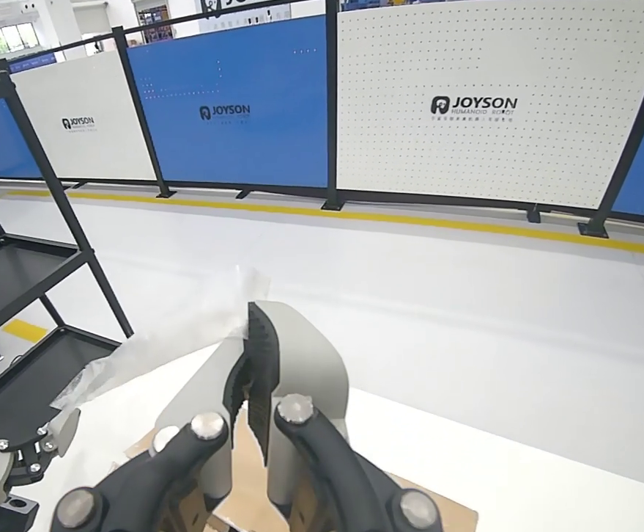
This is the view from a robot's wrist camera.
What's the distance from my viewpoint to point (303, 301)?
1.6 m.
I need to know if point (147, 147) is closer than 1 m to the camera.
No.
How far away does point (161, 306) sit from the point where this was shot?
1.6 m.
Give the depth of point (489, 513) relative to the camera.
0.4 m.
How far away does point (416, 399) sit from the point where this was shot?
1.2 m.
Can you measure point (161, 306) to point (416, 399)?
1.2 m.
